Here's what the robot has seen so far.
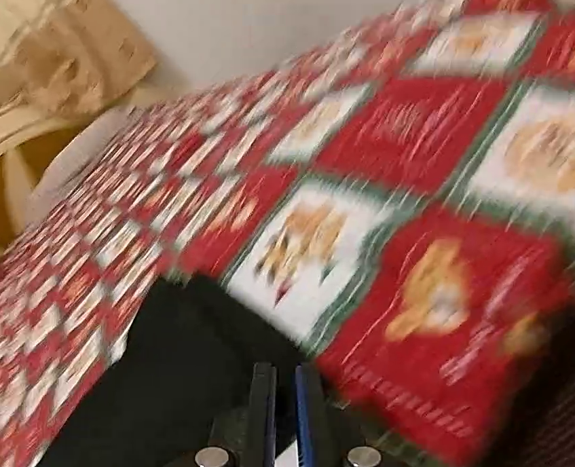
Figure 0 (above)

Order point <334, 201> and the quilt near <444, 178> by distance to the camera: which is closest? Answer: The quilt near <444, 178>.
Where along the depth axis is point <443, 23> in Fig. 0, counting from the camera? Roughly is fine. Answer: 30 cm.
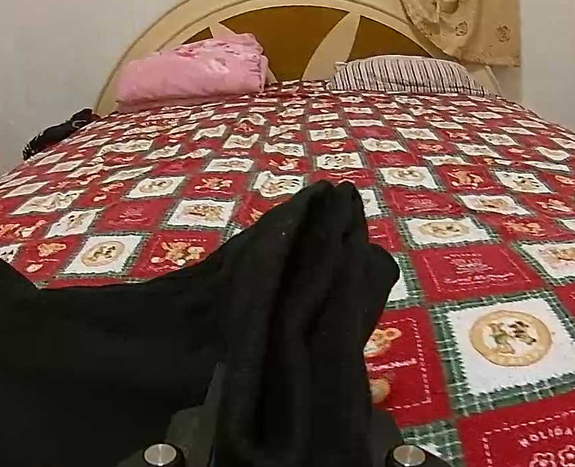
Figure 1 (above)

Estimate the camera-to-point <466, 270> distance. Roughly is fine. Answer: 31 cm.
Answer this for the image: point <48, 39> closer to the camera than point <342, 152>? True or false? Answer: False.
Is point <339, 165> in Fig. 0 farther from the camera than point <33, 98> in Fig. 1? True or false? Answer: False.
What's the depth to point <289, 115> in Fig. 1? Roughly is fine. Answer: 106 cm.
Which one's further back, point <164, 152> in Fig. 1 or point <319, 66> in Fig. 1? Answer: Point <319, 66> in Fig. 1.
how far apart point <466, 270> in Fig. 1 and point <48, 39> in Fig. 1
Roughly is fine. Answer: 218 cm.
